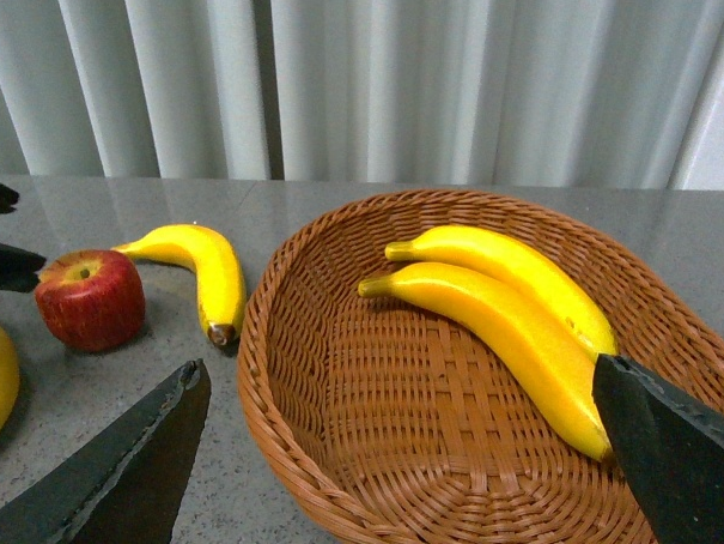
Prompt: Ignoring left-right and up-down, how far ahead of the fingers along the gripper's axis is the brown wicker basket at pixel (391,423), in mm?
Response: 115

Prompt: Do you know how far the fingertips are from the banana at pixel (498,255), in mm?
Response: 288

Prompt: Right or left: which way to slide the gripper toward the brown wicker basket at pixel (391,423)?
Response: right

